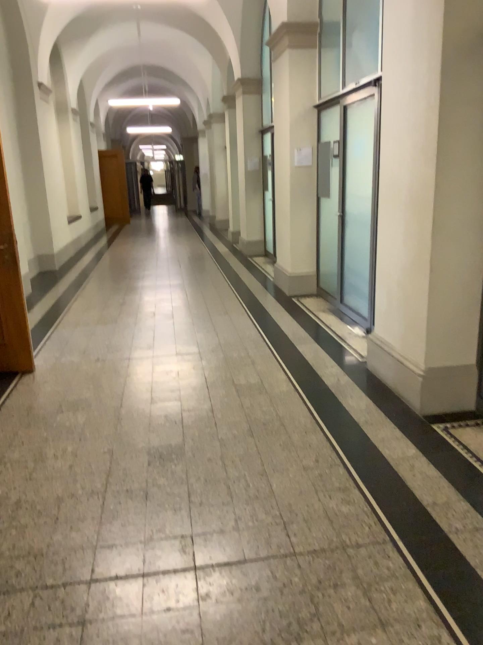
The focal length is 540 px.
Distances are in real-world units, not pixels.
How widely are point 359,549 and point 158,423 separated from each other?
5.13ft

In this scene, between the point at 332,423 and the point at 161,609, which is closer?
the point at 161,609

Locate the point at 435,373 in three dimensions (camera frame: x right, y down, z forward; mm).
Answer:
(1170, 317, 3277)

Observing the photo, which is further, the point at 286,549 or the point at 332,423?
the point at 332,423

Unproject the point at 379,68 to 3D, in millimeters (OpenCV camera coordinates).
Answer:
(881, -1617, 3459)

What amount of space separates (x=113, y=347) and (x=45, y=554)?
2.63m

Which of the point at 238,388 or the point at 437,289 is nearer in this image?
the point at 437,289

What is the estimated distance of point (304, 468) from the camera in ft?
9.11

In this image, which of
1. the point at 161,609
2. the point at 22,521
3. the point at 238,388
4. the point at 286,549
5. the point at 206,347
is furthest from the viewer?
the point at 206,347

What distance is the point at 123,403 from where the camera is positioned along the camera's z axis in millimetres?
3664

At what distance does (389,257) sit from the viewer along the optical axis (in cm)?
358

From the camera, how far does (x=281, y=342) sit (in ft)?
15.8

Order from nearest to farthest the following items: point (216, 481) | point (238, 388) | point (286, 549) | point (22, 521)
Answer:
point (286, 549)
point (22, 521)
point (216, 481)
point (238, 388)

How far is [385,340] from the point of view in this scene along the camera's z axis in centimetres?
385

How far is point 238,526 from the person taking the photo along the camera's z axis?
2338 mm

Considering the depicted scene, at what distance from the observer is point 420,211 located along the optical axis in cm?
322

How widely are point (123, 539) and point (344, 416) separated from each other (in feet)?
5.29

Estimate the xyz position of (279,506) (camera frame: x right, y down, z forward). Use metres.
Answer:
(0.17, 0.85, 2.47)

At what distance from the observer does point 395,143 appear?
3264 millimetres

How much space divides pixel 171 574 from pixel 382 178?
8.43ft

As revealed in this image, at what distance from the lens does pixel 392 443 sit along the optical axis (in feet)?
9.87

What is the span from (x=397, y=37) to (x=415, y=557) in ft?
9.05

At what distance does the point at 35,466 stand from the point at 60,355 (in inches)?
72.8
